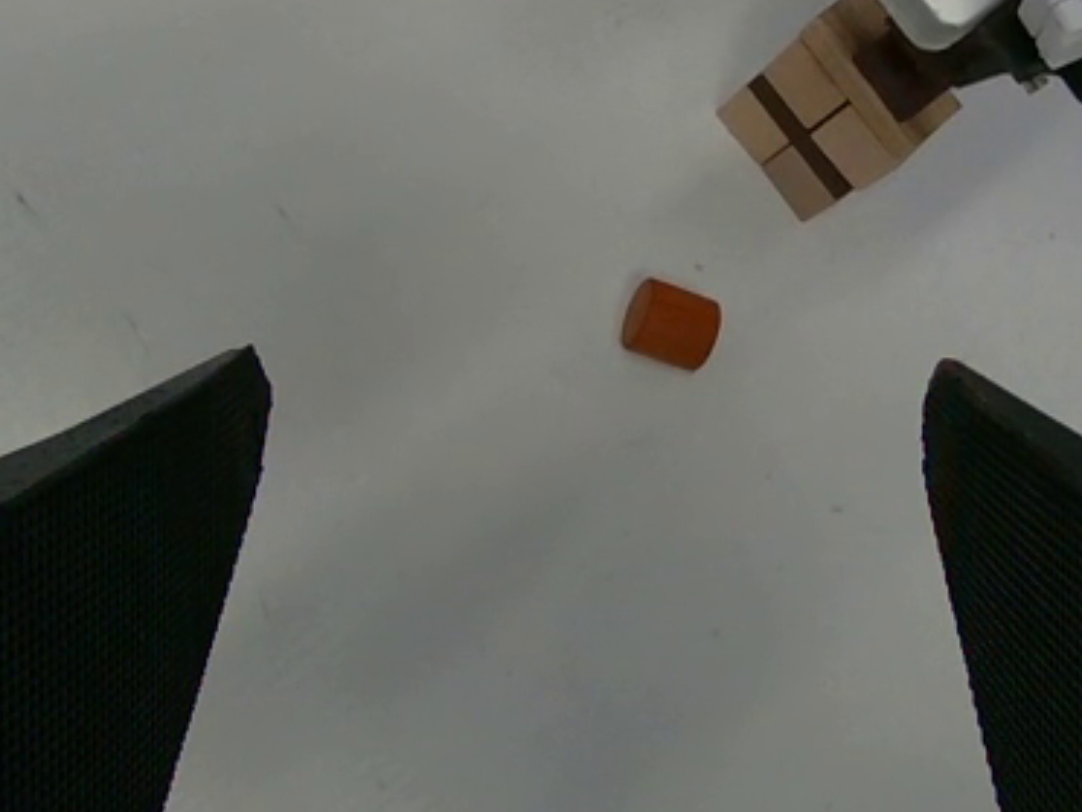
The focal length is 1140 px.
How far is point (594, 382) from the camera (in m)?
0.440
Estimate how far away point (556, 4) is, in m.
0.480
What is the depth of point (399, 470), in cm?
40.6
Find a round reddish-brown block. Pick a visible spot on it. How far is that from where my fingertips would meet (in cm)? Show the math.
Where the fingertips would meet: pixel (587, 378), depth: about 14.9 cm
Round reddish-brown block: pixel (673, 324), depth: about 43.1 cm
Ahead = object depth - fingertip depth = 43.1 - 14.9 = 28.2 cm
Right of the fingertips: about 2.1 cm
Down from the fingertips: about 1.3 cm
Total distance = sqrt(ahead^2 + right^2 + down^2) = sqrt(28.2^2 + 2.1^2 + 1.3^2) = 28.3 cm
